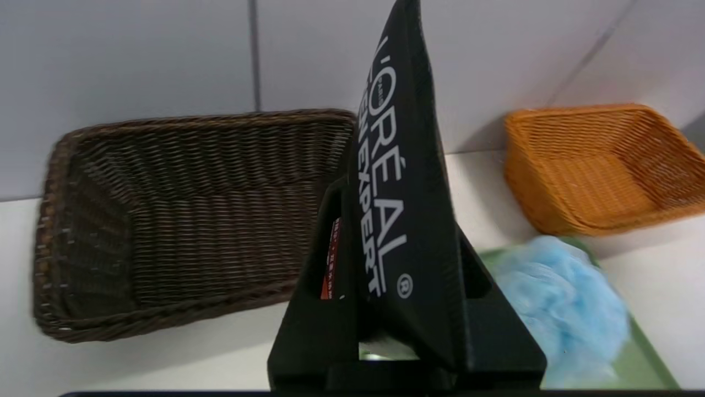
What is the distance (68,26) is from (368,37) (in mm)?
241

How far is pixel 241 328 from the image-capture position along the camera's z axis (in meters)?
0.36

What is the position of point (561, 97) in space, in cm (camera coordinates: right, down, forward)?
(30.2, -14.9, 50.7)

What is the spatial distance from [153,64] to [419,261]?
32.5 centimetres

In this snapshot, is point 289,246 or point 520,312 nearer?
point 520,312

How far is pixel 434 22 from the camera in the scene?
34.3cm

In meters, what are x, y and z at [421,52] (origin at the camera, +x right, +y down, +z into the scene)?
(0.014, -0.030, 0.071)

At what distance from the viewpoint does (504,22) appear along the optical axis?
365mm

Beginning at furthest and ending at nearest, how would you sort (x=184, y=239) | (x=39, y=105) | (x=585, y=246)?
(x=585, y=246)
(x=184, y=239)
(x=39, y=105)

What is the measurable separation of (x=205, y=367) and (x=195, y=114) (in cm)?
24.8

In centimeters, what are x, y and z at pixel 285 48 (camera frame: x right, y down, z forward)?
(-6.1, -13.9, 32.5)

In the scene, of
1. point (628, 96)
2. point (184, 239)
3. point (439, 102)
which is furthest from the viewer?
point (628, 96)

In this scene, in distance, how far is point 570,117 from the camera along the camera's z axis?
0.52 meters

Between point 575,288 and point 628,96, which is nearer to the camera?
point 575,288

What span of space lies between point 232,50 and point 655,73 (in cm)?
59.9

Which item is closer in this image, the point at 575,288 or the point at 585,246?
the point at 575,288

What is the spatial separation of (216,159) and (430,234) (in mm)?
369

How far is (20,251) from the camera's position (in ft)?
1.20

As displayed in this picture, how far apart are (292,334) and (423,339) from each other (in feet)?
0.09

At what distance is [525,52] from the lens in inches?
16.19

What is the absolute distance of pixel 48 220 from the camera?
0.28m

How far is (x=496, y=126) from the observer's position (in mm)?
524

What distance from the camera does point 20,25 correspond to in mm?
252
